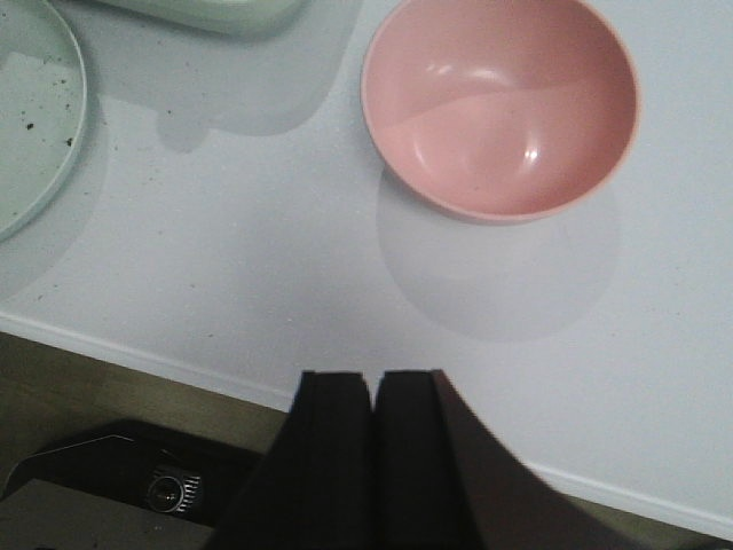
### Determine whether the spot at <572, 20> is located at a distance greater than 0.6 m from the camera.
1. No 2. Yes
1. No

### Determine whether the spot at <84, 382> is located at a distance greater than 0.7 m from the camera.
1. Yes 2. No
1. Yes

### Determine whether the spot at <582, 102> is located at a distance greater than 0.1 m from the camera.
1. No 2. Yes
2. Yes

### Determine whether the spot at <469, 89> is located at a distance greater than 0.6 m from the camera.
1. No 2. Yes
1. No

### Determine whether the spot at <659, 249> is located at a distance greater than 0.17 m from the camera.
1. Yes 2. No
1. Yes

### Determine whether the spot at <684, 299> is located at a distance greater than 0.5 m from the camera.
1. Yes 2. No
2. No

